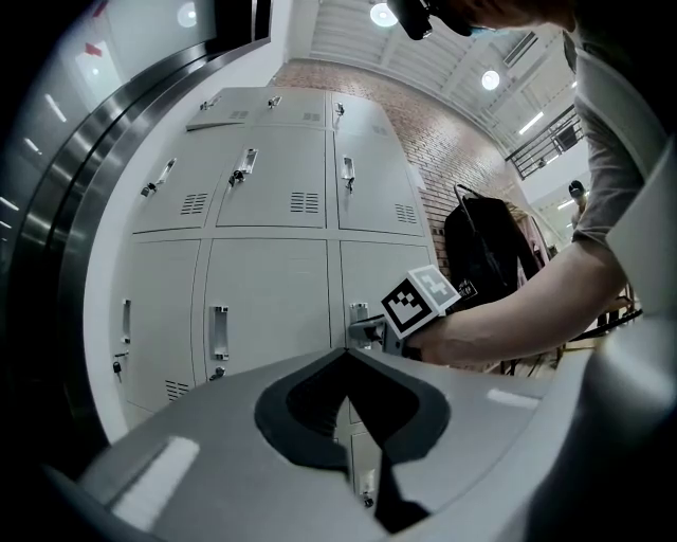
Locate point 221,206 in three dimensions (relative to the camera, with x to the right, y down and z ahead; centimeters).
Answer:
(-28.6, -15.3, 32.3)

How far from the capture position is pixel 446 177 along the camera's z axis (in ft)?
4.069

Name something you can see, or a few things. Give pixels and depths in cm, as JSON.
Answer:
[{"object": "black backpack", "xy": [482, 245], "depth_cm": 69.6}]

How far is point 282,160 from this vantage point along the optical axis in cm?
39.6

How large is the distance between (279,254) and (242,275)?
0.090 metres

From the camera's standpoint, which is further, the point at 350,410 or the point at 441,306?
the point at 350,410

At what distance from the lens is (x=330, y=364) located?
3.39 inches

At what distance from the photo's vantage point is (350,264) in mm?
366

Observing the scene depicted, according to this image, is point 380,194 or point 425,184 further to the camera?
point 425,184

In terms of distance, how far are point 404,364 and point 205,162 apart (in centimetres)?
62.3

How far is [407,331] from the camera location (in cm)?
18.4

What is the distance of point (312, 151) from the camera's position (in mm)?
429

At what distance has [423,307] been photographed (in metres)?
0.173

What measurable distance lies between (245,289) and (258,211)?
18.6cm

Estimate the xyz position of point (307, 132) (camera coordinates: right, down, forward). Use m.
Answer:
(-0.111, -0.474, 0.448)

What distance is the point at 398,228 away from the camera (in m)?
0.426

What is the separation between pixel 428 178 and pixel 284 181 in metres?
1.314

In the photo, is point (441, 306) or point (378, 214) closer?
point (441, 306)
